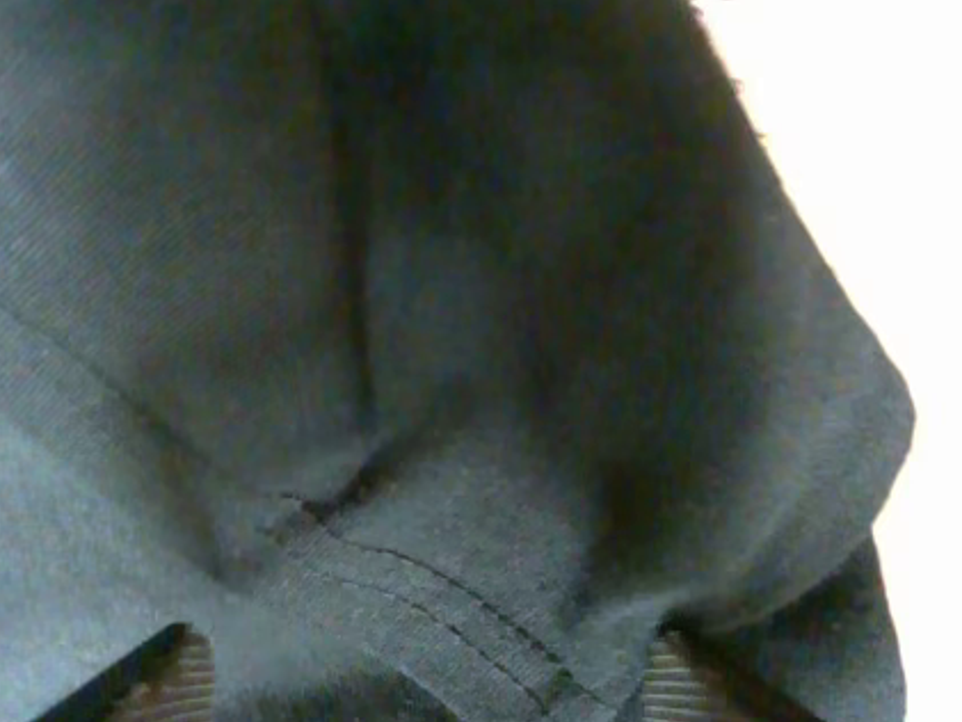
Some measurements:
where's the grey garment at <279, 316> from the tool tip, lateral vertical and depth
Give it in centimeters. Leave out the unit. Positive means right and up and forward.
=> (-2.0, 3.9, 2.3)
